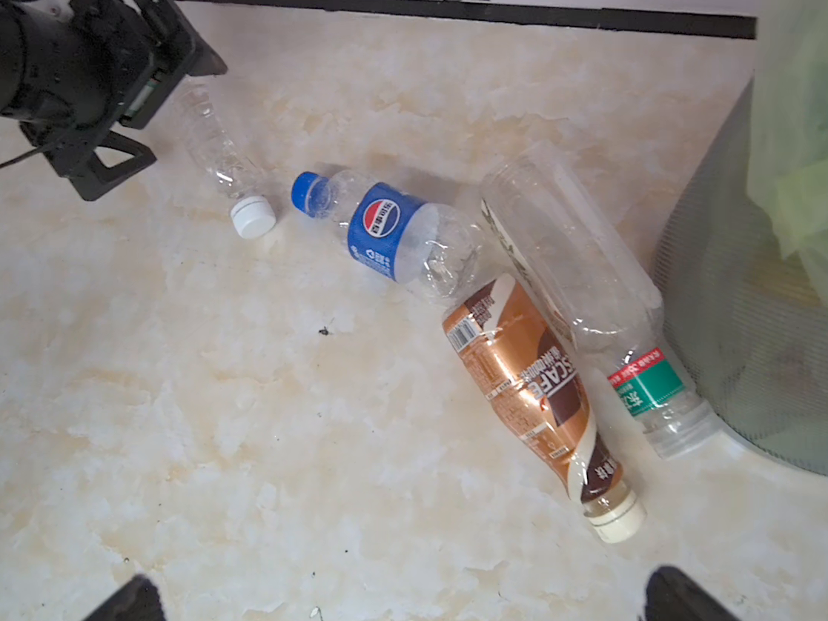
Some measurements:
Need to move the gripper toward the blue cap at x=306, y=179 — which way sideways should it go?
left

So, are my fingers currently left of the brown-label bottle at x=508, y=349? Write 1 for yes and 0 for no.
1

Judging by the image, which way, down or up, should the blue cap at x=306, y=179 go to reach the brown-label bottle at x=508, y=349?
down

